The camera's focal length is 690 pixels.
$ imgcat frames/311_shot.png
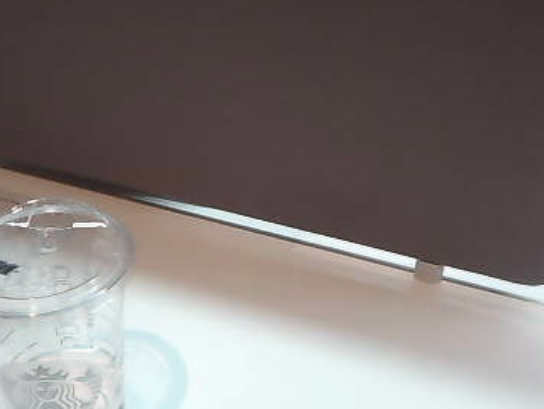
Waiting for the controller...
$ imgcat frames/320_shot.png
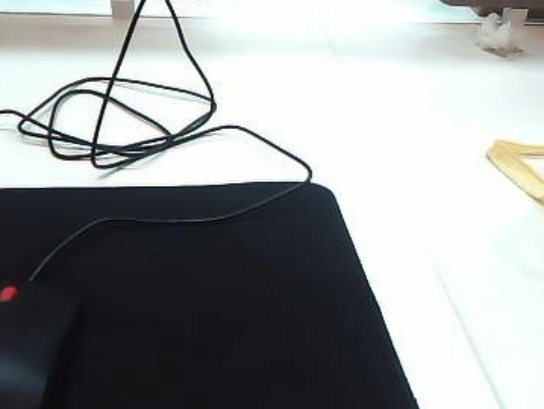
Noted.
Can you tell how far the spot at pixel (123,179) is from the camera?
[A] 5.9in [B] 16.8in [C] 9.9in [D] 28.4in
B

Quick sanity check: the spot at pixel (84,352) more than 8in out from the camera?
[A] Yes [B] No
A

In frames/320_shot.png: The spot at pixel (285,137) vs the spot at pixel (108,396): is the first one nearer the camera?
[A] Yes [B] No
B

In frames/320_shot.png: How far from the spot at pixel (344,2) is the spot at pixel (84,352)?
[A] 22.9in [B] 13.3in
A

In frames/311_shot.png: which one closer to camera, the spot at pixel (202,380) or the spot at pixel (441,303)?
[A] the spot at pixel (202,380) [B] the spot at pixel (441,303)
A

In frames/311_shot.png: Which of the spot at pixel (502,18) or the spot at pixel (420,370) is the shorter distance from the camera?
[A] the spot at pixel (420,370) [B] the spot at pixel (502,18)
B

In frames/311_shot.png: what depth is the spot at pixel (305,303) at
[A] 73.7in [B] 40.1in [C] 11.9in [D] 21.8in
D

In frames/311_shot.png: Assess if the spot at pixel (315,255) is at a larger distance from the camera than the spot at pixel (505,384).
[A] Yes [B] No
A

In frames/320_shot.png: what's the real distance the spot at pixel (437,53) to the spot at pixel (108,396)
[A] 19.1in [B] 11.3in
A

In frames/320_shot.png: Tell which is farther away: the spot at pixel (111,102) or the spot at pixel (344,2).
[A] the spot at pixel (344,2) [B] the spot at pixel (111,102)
A

